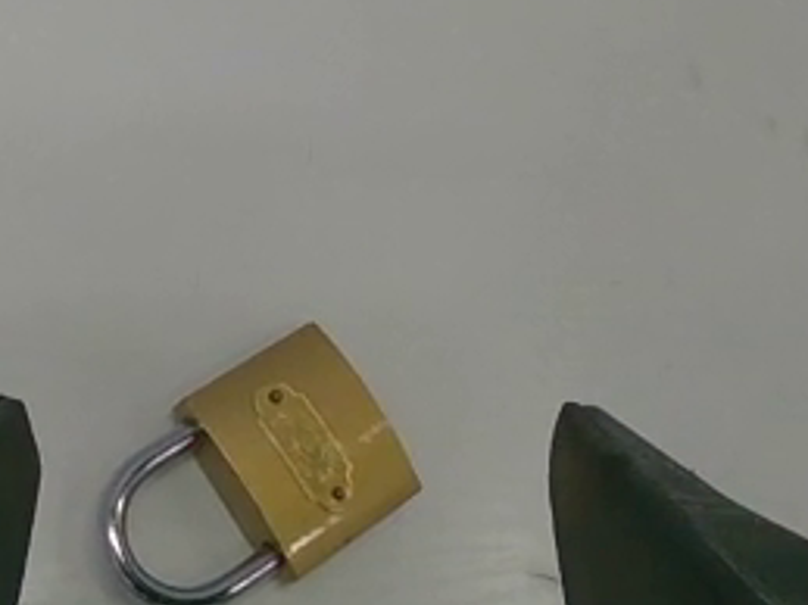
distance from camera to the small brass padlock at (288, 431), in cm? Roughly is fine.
28

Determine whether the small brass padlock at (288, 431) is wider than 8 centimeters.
no

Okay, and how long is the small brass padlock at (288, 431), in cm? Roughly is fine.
7

